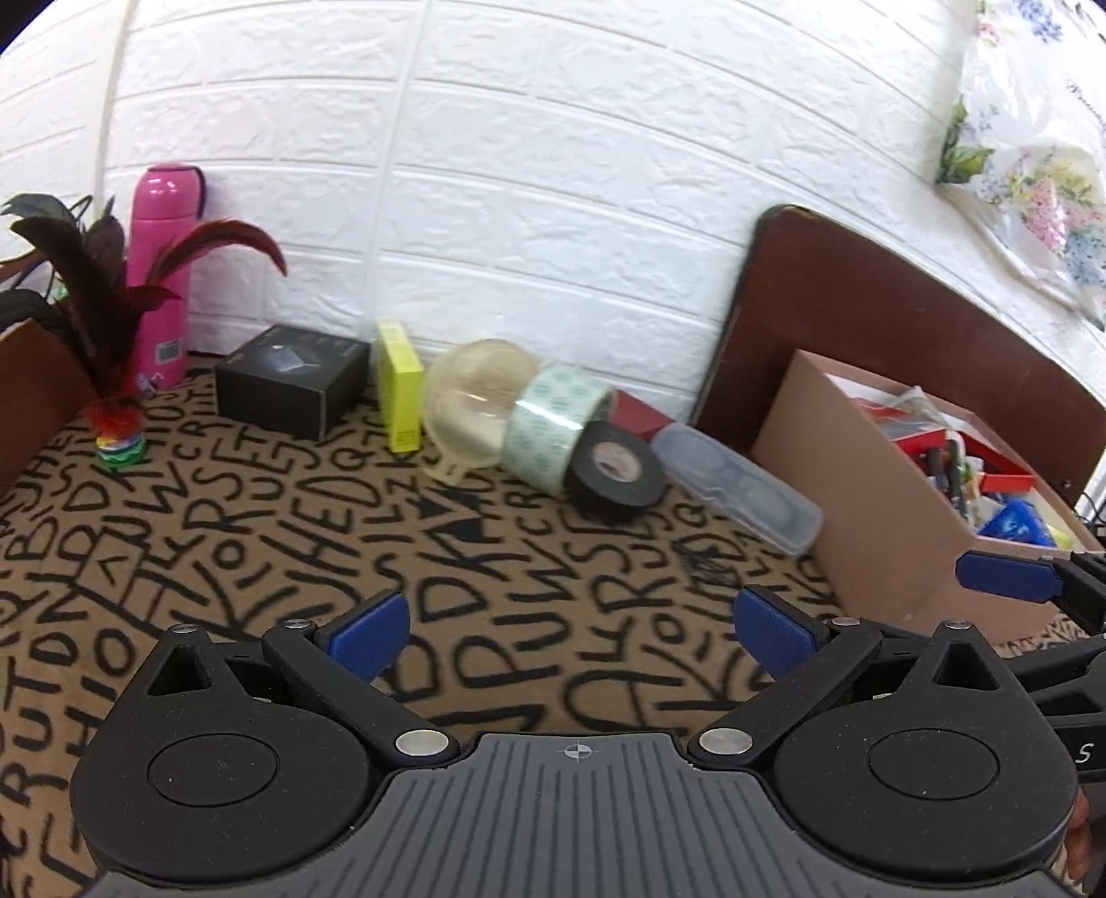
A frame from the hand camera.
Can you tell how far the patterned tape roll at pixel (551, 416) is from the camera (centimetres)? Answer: 33.4 cm.
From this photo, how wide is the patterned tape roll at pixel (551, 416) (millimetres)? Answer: 48 mm.
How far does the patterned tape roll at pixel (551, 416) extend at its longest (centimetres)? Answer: 8.3 cm.
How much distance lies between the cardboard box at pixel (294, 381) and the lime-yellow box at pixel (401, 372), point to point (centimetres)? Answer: 8.4 cm.
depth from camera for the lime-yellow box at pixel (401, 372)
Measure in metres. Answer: 0.336 m.
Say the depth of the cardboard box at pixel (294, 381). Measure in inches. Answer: 13.0 in.
